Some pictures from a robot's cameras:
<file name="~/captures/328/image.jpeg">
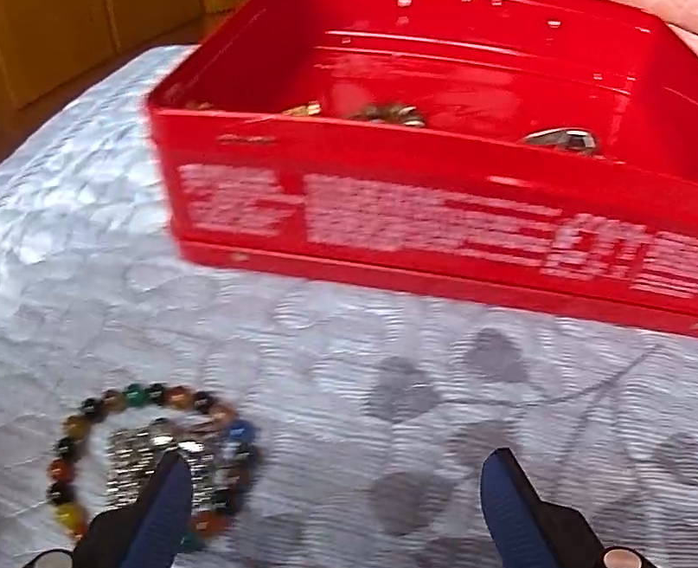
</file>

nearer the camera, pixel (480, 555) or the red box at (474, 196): Pixel (480, 555)
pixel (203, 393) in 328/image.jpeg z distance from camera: 6.2 in
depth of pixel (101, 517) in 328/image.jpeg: 3.3 in
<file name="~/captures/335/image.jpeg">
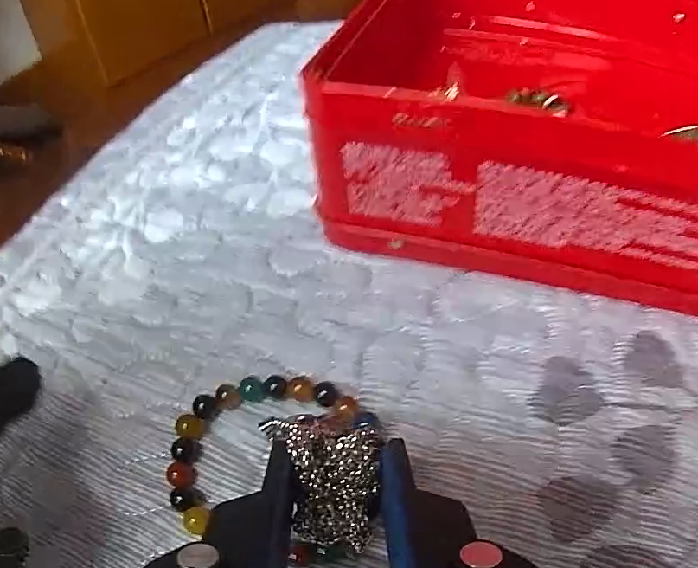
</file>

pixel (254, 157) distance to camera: 9.7 in
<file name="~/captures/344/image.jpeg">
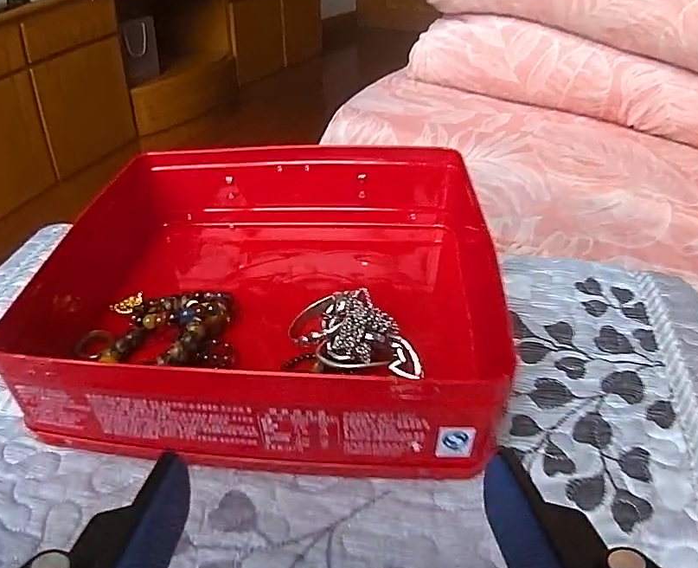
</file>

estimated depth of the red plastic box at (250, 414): 8.3 in
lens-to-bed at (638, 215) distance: 23.6 in
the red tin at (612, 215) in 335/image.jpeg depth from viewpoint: 5.8 in
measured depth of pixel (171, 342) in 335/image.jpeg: 7.0 in
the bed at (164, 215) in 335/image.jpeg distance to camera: 8.8 in
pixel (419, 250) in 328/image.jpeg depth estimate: 7.0 in
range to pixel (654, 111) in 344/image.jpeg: 27.7 in
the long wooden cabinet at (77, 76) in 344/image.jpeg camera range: 57.4 in
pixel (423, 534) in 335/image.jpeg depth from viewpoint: 3.2 in
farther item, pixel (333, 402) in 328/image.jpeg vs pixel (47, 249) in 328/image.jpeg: Pixel (47, 249) in 328/image.jpeg
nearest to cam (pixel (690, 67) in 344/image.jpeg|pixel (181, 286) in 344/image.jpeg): Pixel (181, 286) in 344/image.jpeg
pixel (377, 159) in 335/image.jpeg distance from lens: 6.4 in
